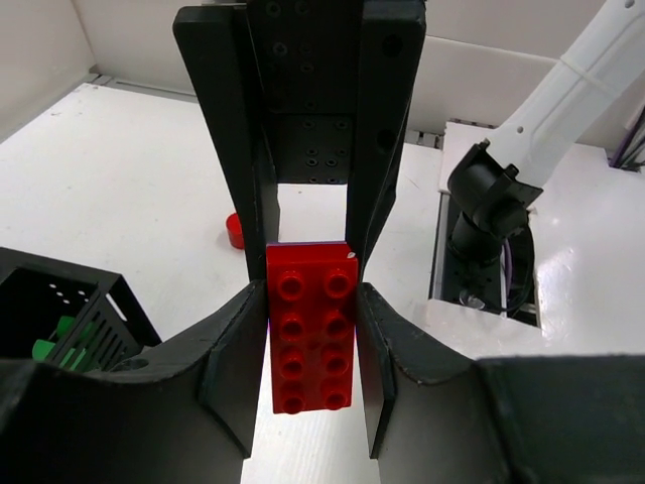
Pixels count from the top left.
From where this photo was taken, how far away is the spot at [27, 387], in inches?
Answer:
That's 1.4 inches.
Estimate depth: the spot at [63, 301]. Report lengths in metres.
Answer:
Maybe 0.351 metres.
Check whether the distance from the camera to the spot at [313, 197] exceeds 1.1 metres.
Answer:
no
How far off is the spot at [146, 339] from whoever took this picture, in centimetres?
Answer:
Its depth is about 40.9 centimetres.
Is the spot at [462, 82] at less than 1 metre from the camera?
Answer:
yes
